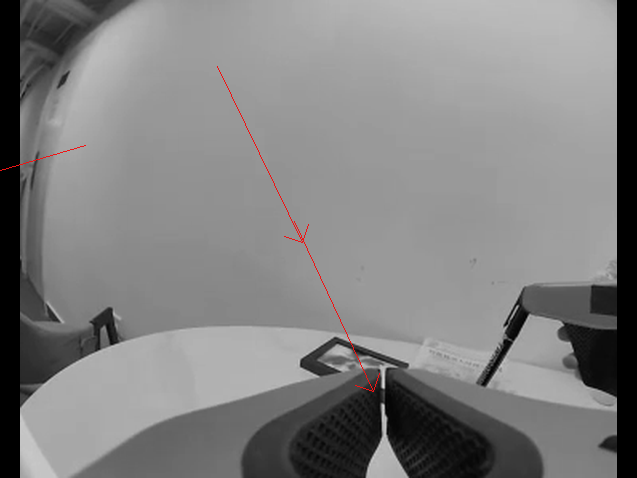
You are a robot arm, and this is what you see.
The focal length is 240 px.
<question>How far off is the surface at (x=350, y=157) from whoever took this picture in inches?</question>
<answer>22.3</answer>
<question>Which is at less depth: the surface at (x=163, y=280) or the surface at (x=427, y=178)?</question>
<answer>surface at (x=427, y=178)</answer>
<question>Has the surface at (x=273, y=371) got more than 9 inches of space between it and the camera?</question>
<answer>yes</answer>
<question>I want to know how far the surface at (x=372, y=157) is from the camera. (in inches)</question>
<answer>21.6</answer>
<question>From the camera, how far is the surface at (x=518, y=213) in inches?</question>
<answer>16.6</answer>
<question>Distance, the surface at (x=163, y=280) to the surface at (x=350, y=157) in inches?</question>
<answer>29.0</answer>
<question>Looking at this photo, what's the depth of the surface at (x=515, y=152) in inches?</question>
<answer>16.7</answer>
